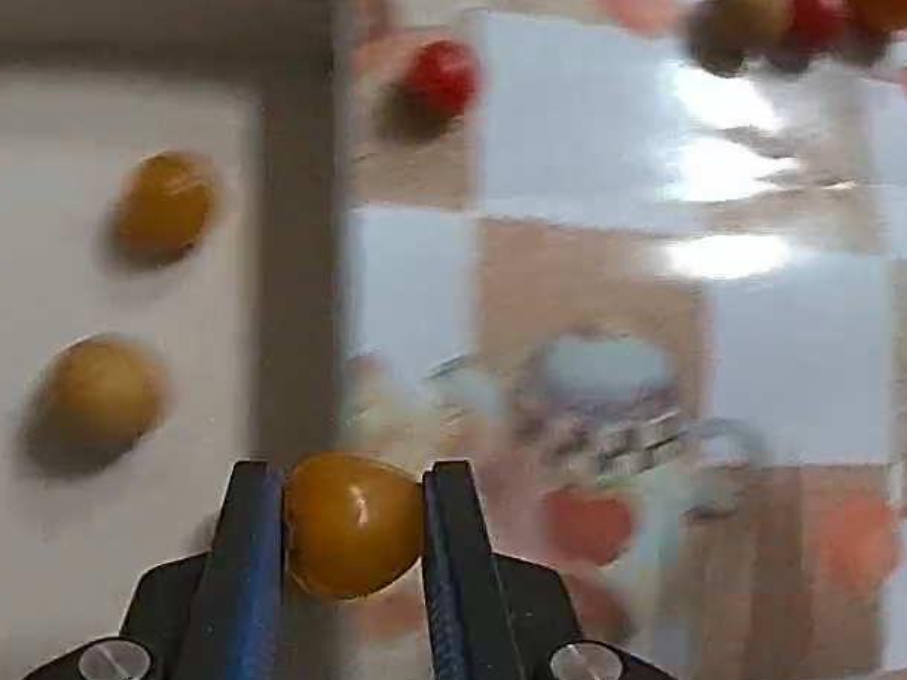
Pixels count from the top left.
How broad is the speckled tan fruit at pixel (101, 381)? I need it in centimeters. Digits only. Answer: 2.6
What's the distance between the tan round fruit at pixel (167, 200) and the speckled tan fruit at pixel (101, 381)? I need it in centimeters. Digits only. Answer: 4.6
